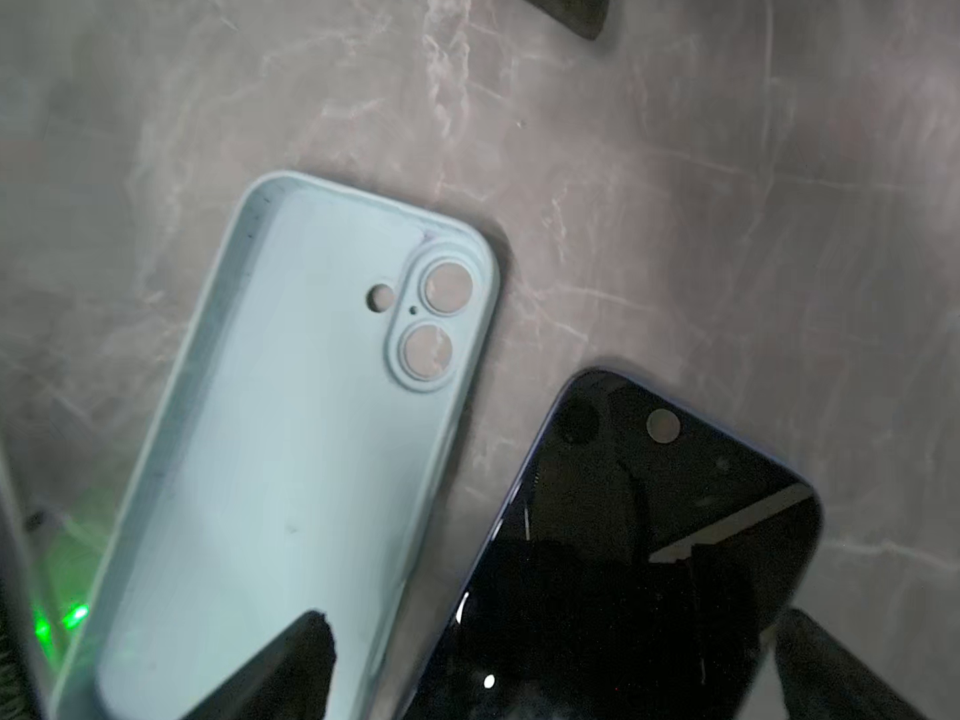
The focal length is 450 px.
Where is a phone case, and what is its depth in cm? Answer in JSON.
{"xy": [290, 468], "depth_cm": 12.0}
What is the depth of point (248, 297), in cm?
12.4
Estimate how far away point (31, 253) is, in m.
0.13
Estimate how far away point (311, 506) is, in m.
0.12
